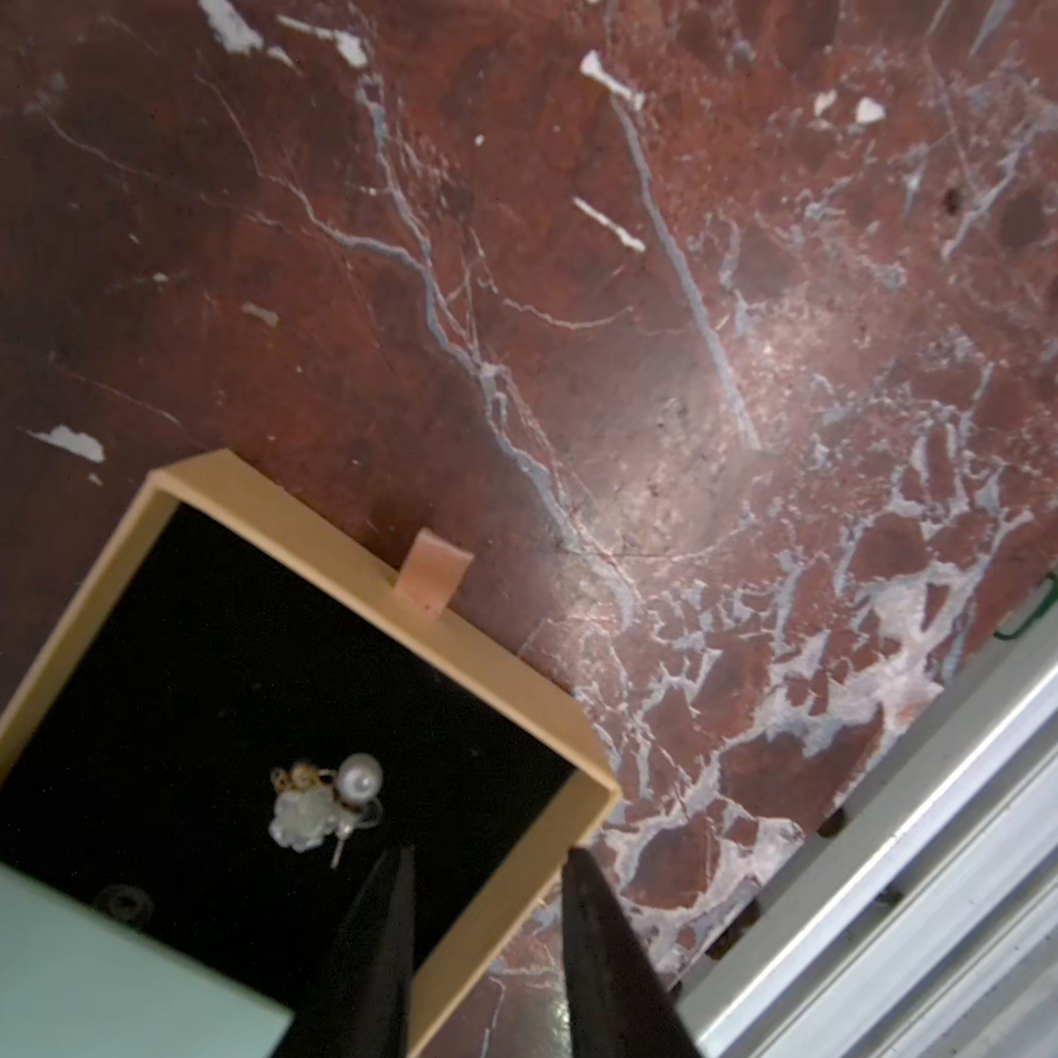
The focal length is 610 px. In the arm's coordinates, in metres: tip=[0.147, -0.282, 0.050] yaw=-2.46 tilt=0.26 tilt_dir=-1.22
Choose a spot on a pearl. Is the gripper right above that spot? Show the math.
Pearl: at (361, 777)
Going straight down, the gripper lands at: (477, 792)
Error right in the picture: about -0.021 m
Error up in the picture: about 0.008 m
Picture right, in the arm's axes = (cos(yaw), sin(yaw)) = (cos(-2.46), sin(-2.46)) = (-0.777, -0.630)
Picture up, in the arm's axes = (-sin(yaw), cos(yaw)) = (0.630, -0.777)
Move = error right * picture right + error up * picture up = -0.021 * (-0.777, -0.630) + 0.008 * (0.630, -0.777) = (0.021, 0.007) m
Goal = tip + move = (0.147, -0.282) + (0.021, 0.007) = (0.168, -0.275) m
Distance to move = sqrt(0.021^2 + 0.007^2) = 0.022 m
Lined up (within 0.02 m)? 0.022 >= 0.02, so no
